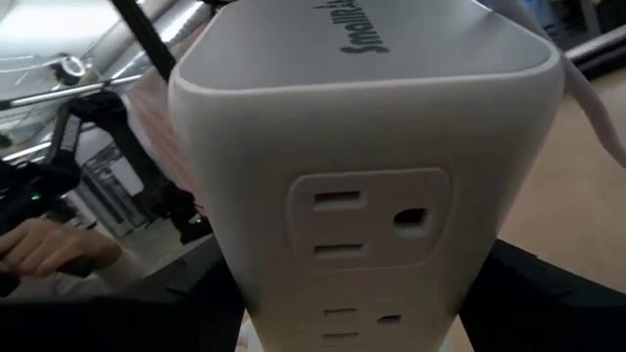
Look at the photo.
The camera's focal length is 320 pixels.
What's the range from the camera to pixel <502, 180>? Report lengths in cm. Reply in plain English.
Pixel <502, 180> sits 5.5 cm from the camera.
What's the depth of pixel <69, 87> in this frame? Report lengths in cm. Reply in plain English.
Looking through the camera, pixel <69, 87> is about 330.5 cm away.
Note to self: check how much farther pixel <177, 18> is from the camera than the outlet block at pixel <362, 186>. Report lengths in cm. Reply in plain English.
In this image, pixel <177, 18> is behind the outlet block at pixel <362, 186> by roughly 298.7 cm.
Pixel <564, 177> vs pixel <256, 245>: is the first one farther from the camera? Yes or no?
Yes.
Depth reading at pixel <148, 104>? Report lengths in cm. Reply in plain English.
Relative to the camera, pixel <148, 104> sits at a depth of 209.1 cm.
